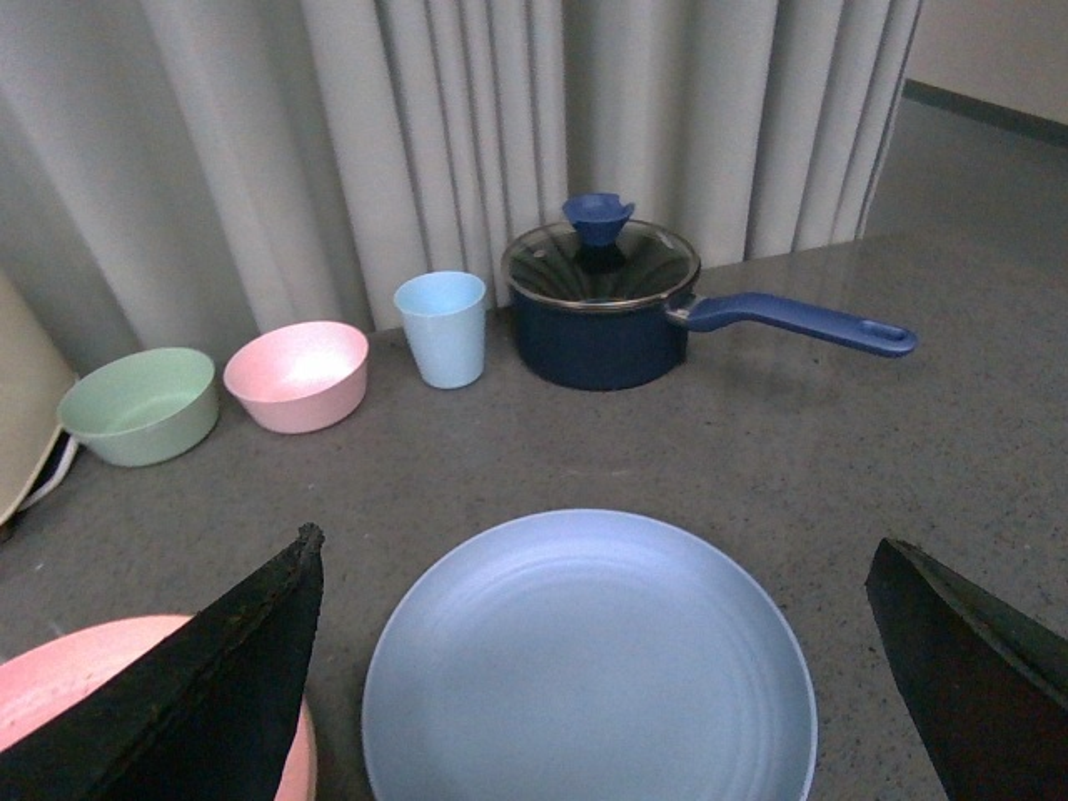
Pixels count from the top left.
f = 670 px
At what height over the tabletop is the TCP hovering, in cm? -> I'd estimate 25.8 centimeters.
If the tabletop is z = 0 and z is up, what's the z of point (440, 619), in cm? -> It's 1.6 centimeters up.
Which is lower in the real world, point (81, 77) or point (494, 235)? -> Point (494, 235) is lower.
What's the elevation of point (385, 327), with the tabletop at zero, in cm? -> Its height is 0.0 centimeters.
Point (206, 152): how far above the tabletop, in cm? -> Its height is 19.2 centimeters.
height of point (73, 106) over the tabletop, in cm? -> It's 23.6 centimeters up.
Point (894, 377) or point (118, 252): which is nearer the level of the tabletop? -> It's point (894, 377).
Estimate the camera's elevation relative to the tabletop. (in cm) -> The camera is at 33.8 centimeters.
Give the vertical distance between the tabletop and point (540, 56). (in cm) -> Its height is 22.9 centimeters.
